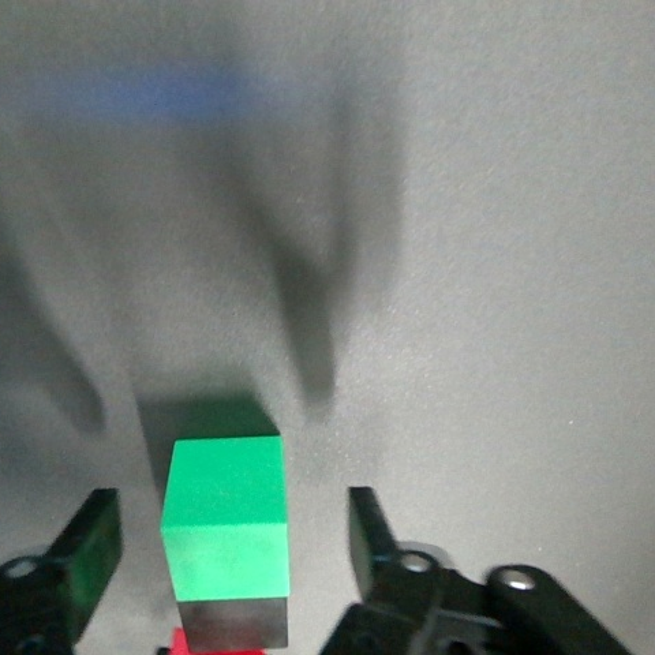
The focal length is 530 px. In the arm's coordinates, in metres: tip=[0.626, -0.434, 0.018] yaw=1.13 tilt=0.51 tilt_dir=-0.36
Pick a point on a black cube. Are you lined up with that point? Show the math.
Black cube: pixel (231, 622)
Going straight down, the gripper lands at: (234, 533)
Gap right in the image ≈ -0.002 m
Gap up in the image ≈ -0.028 m
Image right, in the arm's axes = (cos(yaw), sin(yaw)) = (cos(1.13), sin(1.13)) = (0.427, 0.904)
Image up, in the arm's axes = (-sin(yaw), cos(yaw)) = (-0.904, 0.427)
Move = gap right × image right + gap up × image up = -0.002 × (0.427, 0.904) + (-0.028) × (-0.904, 0.427) = (0.024, -0.014) m
Target = tip + move = (0.626, -0.434) + (0.024, -0.014) = (0.650, -0.448) m
Distance to move = √(0.024² + (-0.014)²) = 0.028 m
Lined up (within 0.02 m)? 0.028 ≥ 0.02, so no
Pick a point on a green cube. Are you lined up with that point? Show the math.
Green cube: pixel (223, 513)
Going straight down, the gripper lands at: (234, 533)
Gap right in the image ≈ -0.002 m
Gap up in the image ≈ 0.026 m
Image right, in the arm's axes = (cos(yaw), sin(yaw)) = (cos(1.13), sin(1.13)) = (0.427, 0.904)
Image up, in the arm's axes = (-sin(yaw), cos(yaw)) = (-0.904, 0.427)
Move = gap right × image right + gap up × image up = -0.002 × (0.427, 0.904) + 0.026 × (-0.904, 0.427) = (-0.024, 0.009) m
Target = tip + move = (0.626, -0.434) + (-0.024, 0.009) = (0.602, -0.425) m
Distance to move = √((-0.024)² + 0.009²) = 0.026 m
Lined up (within 0.02 m)? 0.026 ≥ 0.02, so no
